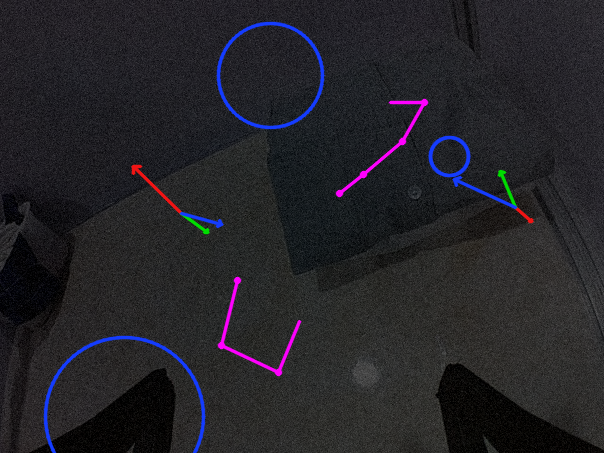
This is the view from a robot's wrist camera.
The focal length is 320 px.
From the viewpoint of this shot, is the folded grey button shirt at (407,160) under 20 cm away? No
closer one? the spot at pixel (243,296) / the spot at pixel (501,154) That would be the spot at pixel (501,154).
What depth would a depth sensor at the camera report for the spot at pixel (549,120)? The spot at pixel (549,120) sits about 28.5 cm away.
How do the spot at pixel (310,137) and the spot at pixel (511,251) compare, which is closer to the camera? The spot at pixel (511,251), by the look of it.
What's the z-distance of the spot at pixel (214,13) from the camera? The spot at pixel (214,13) sits about 37.0 cm away.
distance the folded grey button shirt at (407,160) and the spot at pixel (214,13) ~33.8 cm
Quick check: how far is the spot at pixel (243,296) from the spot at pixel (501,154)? roughly 30.3 cm
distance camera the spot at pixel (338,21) Around 39.4 cm.
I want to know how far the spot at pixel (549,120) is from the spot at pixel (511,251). Close to 17.5 cm.
